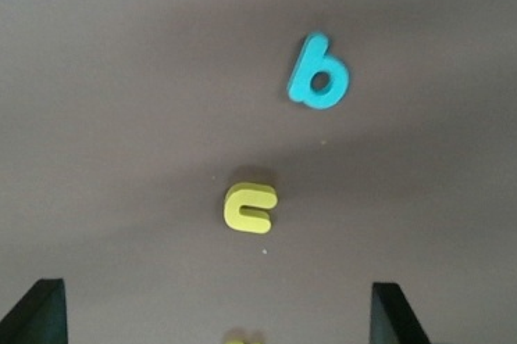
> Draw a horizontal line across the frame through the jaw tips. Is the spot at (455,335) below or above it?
below
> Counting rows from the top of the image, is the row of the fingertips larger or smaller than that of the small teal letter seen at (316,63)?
larger
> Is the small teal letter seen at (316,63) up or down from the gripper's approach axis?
up
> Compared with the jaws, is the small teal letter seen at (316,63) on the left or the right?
right
